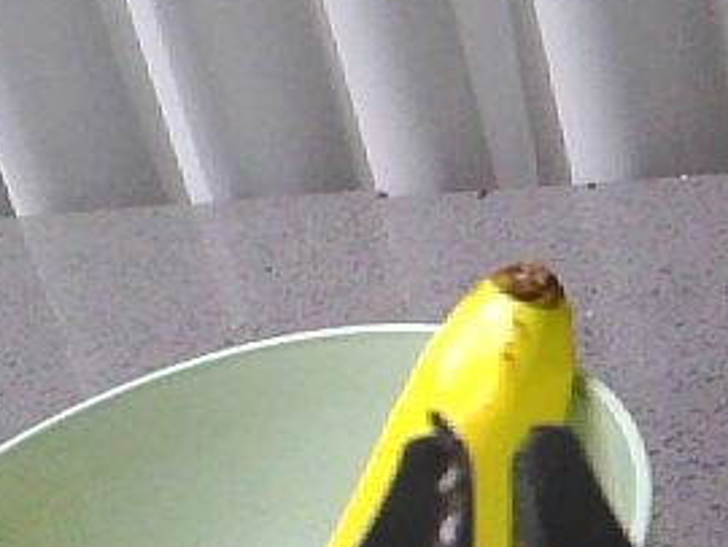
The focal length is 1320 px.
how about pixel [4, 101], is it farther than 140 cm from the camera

No

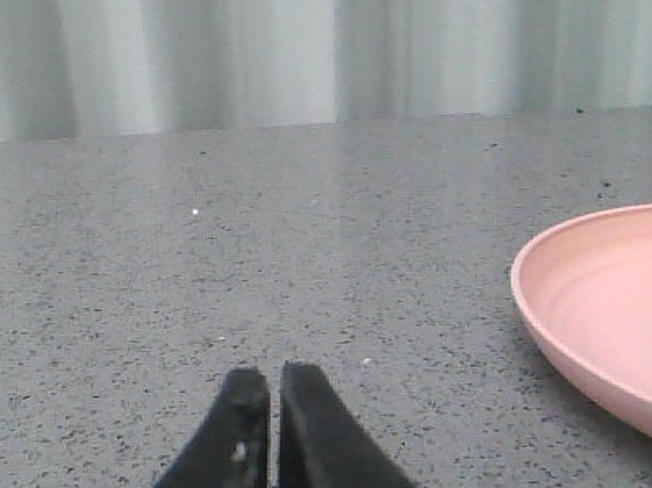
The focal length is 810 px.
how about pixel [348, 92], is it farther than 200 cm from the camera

No

